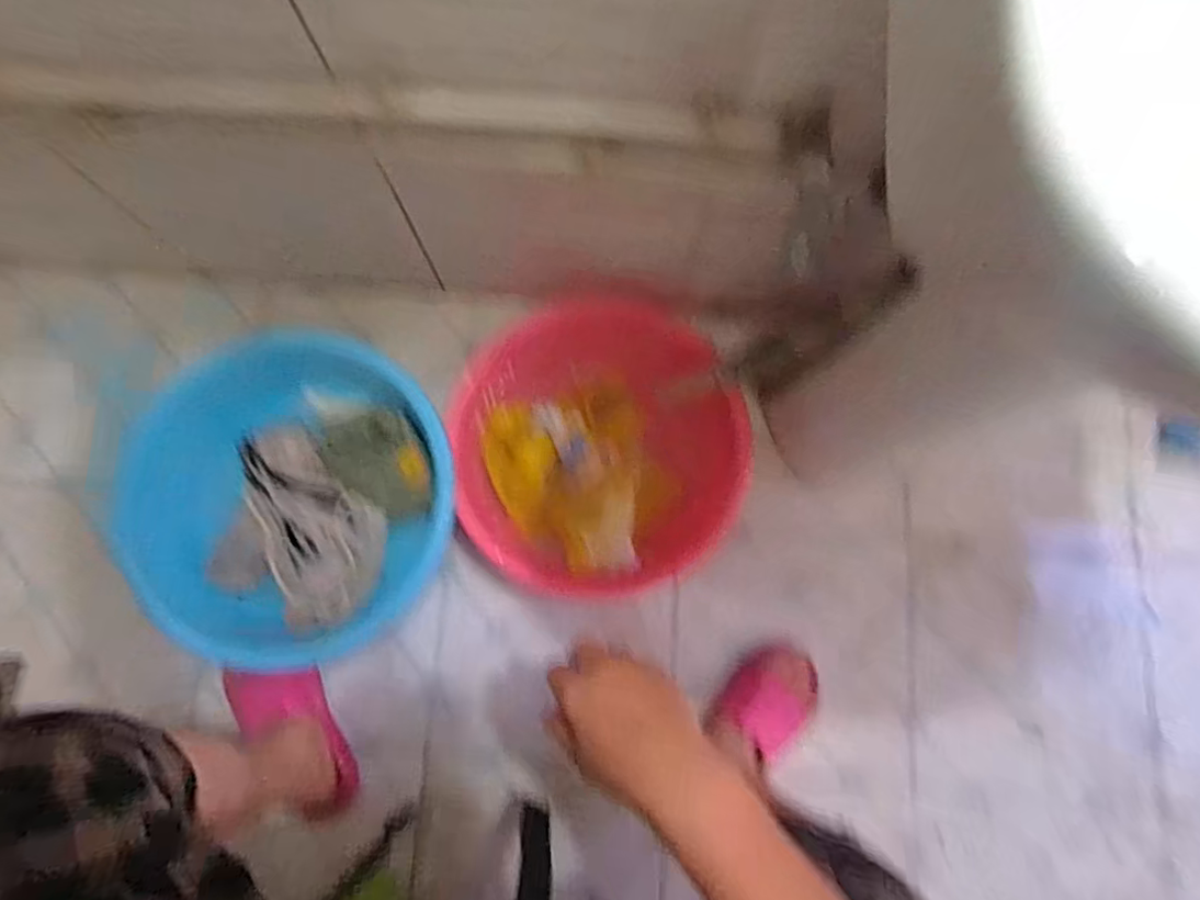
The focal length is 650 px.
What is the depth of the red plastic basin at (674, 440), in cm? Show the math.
Edge pixels: (450, 446), (752, 446)
Real size: about 37.5 cm
Size in the image = 752 - 450 = 302 px
Distance = focal length * real size / size in the image = 650 * 37.5 / 302 = 80.7 cm
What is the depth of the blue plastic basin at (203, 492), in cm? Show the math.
Edge pixels: (108, 501), (454, 501)
Real size: about 42.1 cm
Size in the image = 454 - 108 = 346 px
Distance = focal length * real size / size in the image = 650 * 42.1 / 346 = 79.1 cm
